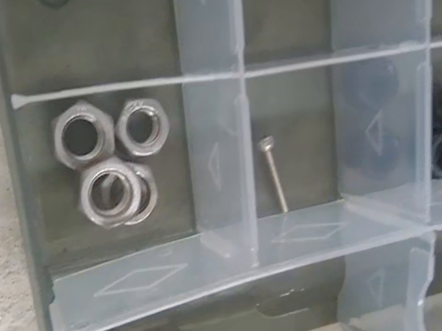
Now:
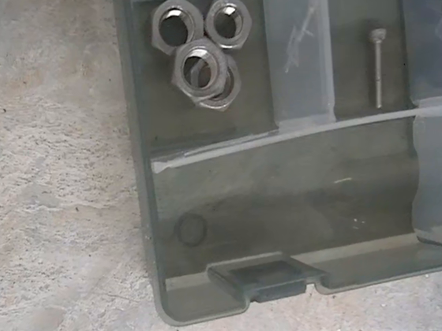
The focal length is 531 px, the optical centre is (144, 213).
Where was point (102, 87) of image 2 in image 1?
out of view
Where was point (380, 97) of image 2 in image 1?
[309, 185]
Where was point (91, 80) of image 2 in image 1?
out of view
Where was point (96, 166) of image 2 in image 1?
out of view
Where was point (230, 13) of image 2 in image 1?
[146, 113]
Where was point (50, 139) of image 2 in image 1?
out of view
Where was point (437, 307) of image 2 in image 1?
out of view
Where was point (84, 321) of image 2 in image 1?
out of view
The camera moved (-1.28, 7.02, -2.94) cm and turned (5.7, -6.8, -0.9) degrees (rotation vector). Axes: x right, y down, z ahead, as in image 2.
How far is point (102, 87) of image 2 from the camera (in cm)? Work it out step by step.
Same point in image 1: out of view, so can't triangulate
Depth by eye ≈ 24.9 cm
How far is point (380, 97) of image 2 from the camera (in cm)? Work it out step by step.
Same point in image 1: (309, 185)
Lens distortion: small, but non-square pixels can throw off triangulation
Depth by eye ≈ 27.3 cm
